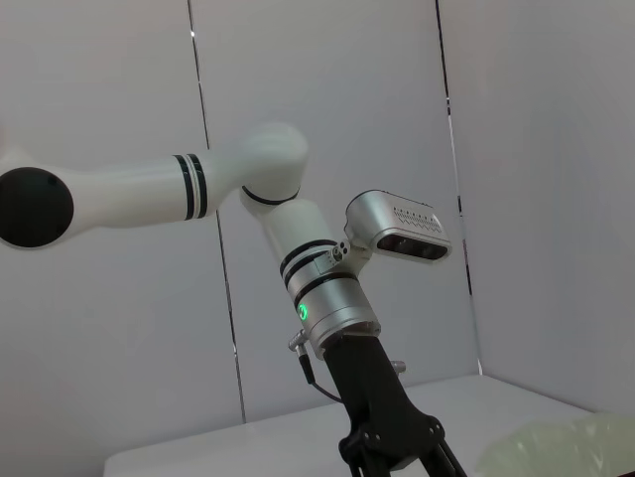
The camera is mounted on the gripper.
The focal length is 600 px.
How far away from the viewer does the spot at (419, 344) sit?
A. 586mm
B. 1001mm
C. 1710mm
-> B. 1001mm
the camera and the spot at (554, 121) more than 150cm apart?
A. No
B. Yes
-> A. No
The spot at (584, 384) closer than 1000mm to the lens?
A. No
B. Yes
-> B. Yes
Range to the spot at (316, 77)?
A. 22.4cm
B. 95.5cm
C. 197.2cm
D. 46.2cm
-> B. 95.5cm
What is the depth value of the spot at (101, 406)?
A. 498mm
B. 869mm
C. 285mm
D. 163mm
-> B. 869mm
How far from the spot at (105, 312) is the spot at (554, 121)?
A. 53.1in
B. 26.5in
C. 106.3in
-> B. 26.5in
